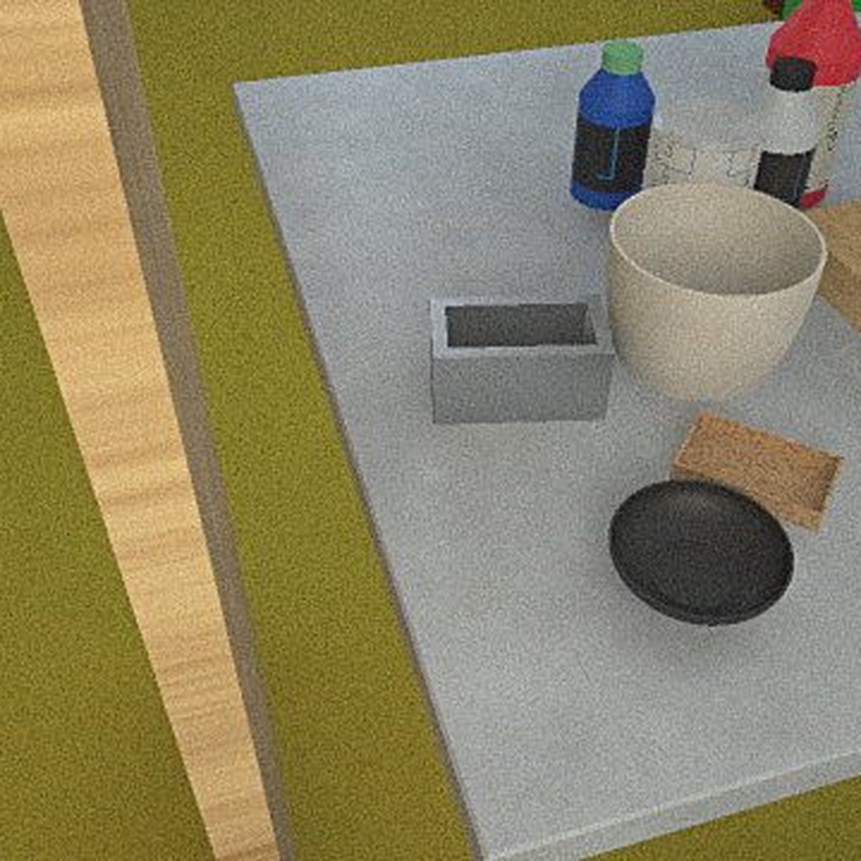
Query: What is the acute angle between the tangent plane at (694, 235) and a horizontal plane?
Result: 84°
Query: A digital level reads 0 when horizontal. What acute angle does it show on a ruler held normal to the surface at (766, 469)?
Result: 90°
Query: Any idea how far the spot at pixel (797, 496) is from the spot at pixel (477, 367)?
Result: 20cm
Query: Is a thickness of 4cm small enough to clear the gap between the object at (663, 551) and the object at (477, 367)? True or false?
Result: true
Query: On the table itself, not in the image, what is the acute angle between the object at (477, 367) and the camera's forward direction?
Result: 88°
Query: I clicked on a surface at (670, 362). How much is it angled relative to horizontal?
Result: 79°
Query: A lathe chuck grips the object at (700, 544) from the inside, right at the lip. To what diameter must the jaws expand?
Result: 9cm
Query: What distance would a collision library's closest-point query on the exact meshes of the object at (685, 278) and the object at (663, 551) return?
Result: 9cm
